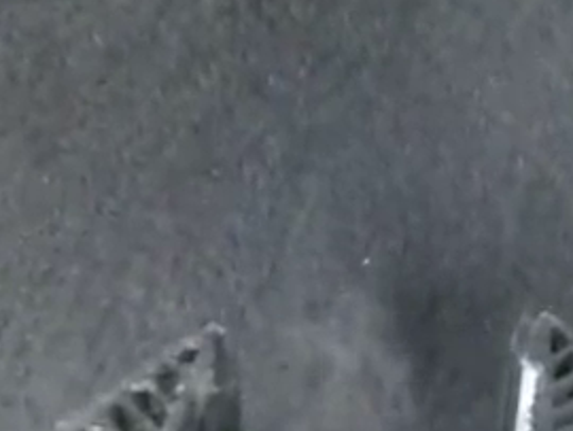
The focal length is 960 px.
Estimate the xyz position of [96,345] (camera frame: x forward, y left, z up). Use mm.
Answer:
(165, 32, -22)

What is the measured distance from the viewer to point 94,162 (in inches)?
6.67

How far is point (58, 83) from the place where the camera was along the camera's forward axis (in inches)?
6.77

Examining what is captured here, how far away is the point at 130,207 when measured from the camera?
0.168m

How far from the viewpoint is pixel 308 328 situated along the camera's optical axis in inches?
6.38

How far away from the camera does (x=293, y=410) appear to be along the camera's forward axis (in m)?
0.160

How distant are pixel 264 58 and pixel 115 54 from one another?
2.6cm

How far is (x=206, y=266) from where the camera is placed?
16.5 cm

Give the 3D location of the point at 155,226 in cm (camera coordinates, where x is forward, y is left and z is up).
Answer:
(16.7, 2.3, -0.2)

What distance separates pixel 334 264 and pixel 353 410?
2.5 centimetres

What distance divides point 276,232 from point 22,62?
5.5 cm

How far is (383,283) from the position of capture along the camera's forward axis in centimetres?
16.2

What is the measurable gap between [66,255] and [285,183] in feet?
0.131

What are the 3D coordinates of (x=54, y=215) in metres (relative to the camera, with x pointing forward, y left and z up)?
(0.169, 0.040, 0.000)

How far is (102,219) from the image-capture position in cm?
16.8

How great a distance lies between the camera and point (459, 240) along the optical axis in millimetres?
162

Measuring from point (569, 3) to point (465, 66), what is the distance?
0.068 feet

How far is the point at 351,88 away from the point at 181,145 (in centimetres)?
3.1
